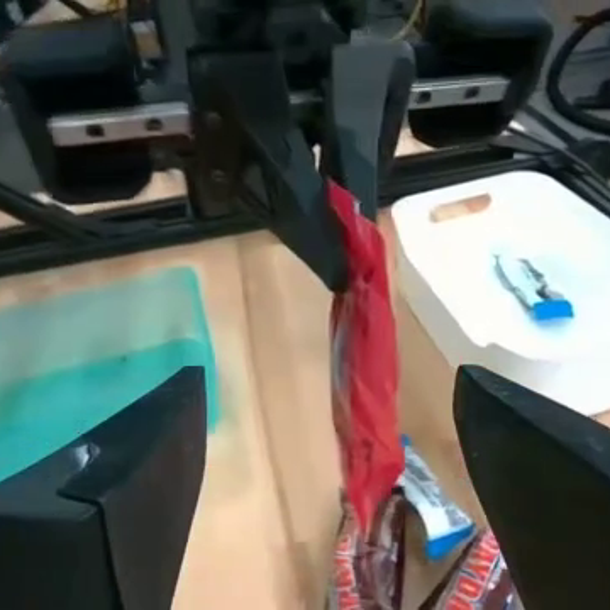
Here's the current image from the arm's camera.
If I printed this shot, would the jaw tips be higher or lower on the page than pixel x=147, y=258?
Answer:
lower
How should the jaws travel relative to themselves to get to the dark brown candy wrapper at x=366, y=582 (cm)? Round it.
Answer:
3 centimetres right, 17 centimetres down and 11 centimetres forward
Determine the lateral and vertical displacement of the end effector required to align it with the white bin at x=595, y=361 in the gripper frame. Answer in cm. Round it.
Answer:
16 centimetres right and 9 centimetres down
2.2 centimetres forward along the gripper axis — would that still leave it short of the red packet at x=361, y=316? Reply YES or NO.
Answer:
YES
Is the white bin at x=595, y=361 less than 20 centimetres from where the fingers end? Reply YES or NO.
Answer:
NO
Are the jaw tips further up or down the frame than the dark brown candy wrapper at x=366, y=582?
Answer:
up
